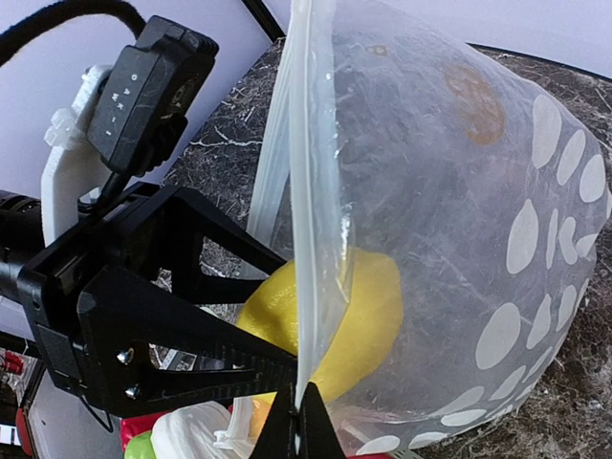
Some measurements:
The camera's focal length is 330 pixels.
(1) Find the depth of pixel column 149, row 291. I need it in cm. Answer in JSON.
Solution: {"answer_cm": 10.0}
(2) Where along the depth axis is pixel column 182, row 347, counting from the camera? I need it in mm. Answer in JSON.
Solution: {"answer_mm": 99}
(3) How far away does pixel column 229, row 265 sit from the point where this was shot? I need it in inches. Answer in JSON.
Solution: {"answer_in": 18.2}
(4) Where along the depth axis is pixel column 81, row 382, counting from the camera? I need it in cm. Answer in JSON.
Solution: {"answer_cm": 10.1}
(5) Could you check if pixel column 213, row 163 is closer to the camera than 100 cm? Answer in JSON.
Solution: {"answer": true}
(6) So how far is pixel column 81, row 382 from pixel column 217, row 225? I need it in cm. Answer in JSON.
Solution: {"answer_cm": 9.4}
